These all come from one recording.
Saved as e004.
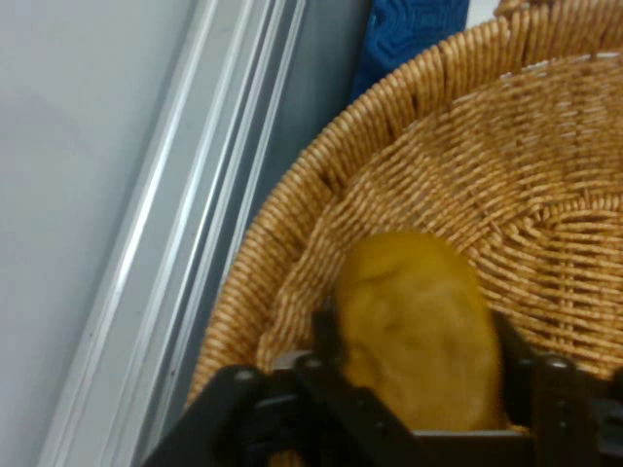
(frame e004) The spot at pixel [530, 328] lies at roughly 225 mm from the camera.
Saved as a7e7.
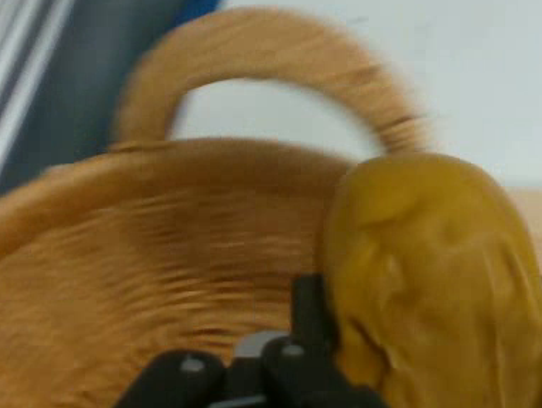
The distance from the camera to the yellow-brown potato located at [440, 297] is 147 mm.
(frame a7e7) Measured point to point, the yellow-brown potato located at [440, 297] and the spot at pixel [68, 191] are 170 mm apart.
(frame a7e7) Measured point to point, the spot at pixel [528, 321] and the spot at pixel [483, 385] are 14 mm apart.
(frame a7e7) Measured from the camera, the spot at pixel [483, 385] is 142 mm away.
